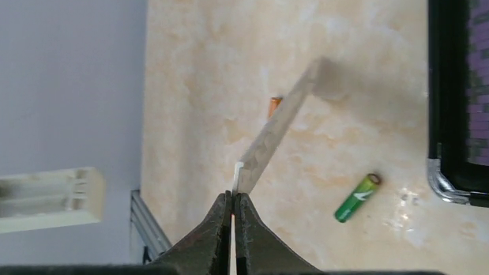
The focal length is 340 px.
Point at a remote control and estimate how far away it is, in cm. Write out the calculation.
Pixel: (7, 198)
Edge pixels: (3, 176), (9, 232)
Size in the image = √((9 - 3)² + (232 - 176)²) = 56 px
True size ≈ 3.3 cm
Depth = focal length × true size / size in the image = 340 × 3.3 / 56 = 20.0 cm
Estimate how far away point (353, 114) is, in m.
0.236
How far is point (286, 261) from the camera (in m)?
0.078
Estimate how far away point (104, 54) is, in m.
0.629
